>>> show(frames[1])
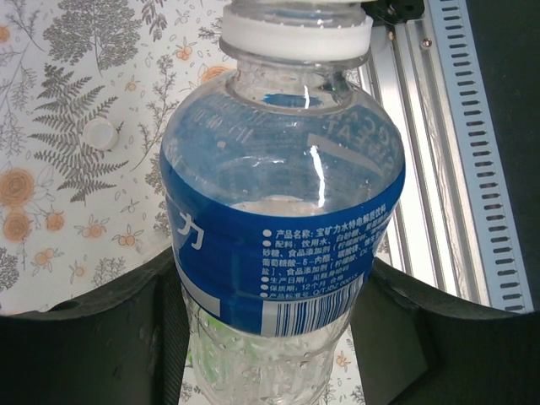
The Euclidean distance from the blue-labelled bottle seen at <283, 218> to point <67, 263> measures 0.338 m.
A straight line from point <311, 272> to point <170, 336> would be 0.063 m long.
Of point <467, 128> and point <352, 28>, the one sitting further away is point <467, 128>.
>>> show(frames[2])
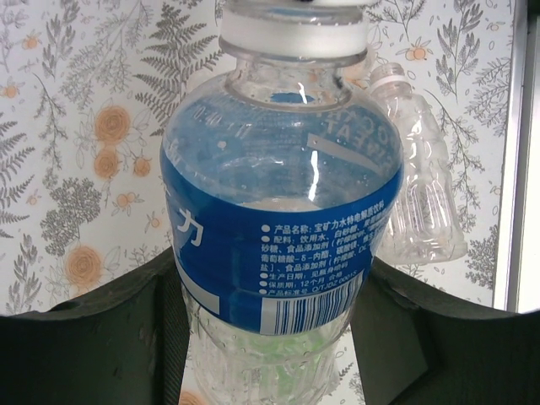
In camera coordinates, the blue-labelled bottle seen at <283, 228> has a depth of 0.066 m.
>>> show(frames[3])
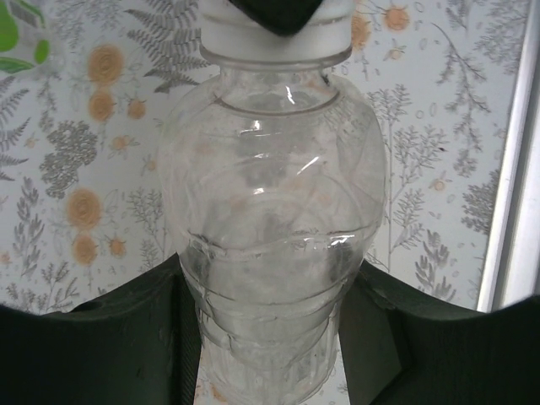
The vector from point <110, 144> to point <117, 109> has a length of 0.036 m.
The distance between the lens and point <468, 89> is 0.272 m.
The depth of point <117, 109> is 0.327 m.
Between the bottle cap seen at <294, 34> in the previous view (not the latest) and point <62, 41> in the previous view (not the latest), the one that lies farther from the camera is point <62, 41> in the previous view (not the latest).
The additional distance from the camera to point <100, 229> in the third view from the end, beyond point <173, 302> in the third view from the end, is 0.221 m.
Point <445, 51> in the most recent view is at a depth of 0.274 m.
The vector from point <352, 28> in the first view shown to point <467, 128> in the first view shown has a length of 0.341 m.
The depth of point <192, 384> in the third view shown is 0.116 m.
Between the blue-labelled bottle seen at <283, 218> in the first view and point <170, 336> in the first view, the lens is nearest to the blue-labelled bottle seen at <283, 218> in the first view.
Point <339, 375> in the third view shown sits 0.299 m from the camera.
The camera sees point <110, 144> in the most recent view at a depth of 0.330 m.
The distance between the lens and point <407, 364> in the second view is 0.072 m.
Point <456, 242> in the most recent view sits 0.278 m from the camera.
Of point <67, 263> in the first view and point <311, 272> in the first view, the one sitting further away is point <67, 263> in the first view.
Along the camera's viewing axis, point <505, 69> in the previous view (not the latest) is 0.288 m out.
